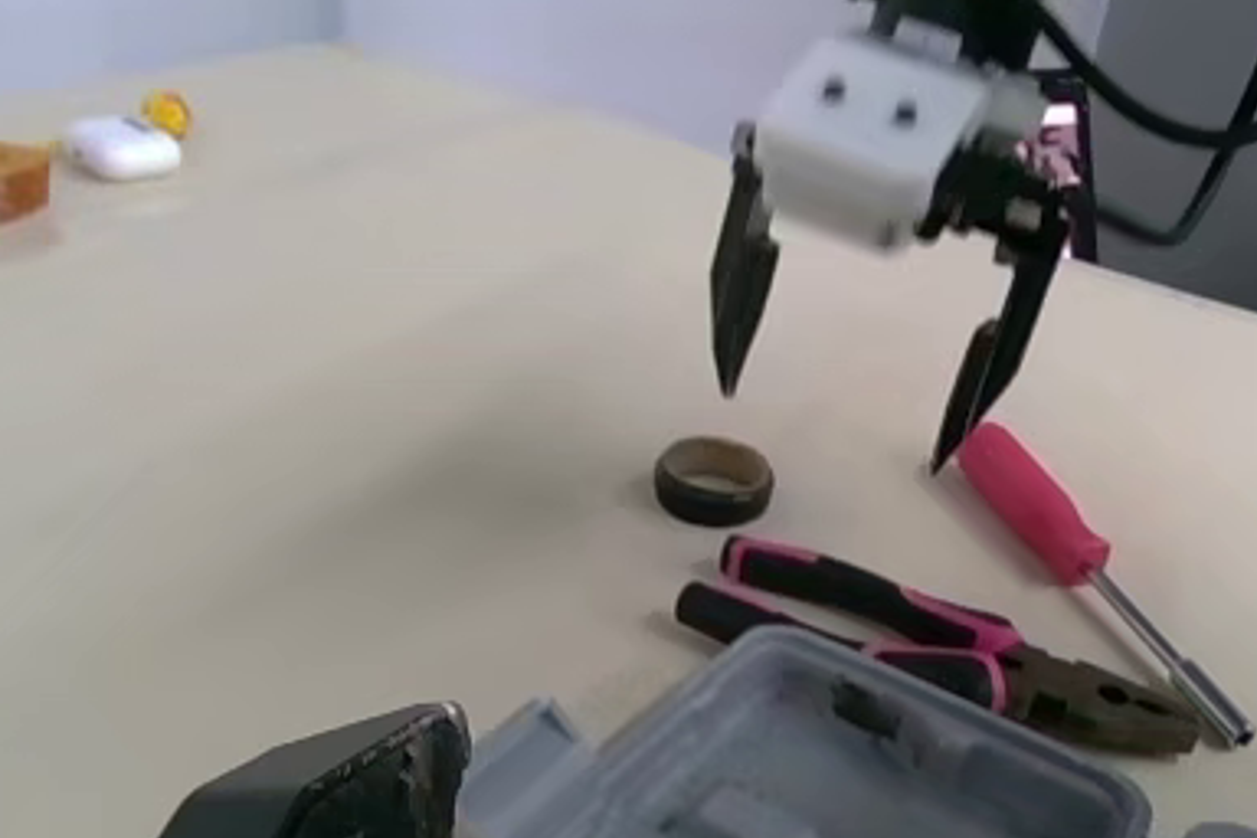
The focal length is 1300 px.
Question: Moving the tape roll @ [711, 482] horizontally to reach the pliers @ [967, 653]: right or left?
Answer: Right

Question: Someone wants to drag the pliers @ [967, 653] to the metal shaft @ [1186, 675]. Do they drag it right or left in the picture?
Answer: Right

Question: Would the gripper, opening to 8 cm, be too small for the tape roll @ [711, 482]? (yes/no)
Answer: No

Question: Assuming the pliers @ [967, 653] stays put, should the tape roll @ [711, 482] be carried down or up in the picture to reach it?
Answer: Down

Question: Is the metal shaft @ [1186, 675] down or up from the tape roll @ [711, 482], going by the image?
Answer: Down

